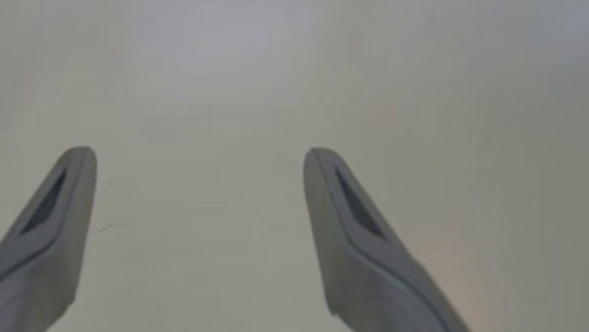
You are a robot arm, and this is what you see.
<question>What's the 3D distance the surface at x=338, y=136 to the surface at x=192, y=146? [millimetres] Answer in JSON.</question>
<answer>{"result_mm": 134}</answer>
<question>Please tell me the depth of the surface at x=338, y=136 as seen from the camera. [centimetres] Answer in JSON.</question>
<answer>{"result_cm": 50.1}</answer>
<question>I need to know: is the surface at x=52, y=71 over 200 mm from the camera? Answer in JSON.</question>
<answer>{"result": true}</answer>
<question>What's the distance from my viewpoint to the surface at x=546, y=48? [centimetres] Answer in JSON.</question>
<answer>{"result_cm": 58.5}</answer>
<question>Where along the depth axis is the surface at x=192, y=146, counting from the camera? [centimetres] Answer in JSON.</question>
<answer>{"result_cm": 47.4}</answer>
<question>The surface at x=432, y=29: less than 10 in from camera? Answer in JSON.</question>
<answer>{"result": false}</answer>
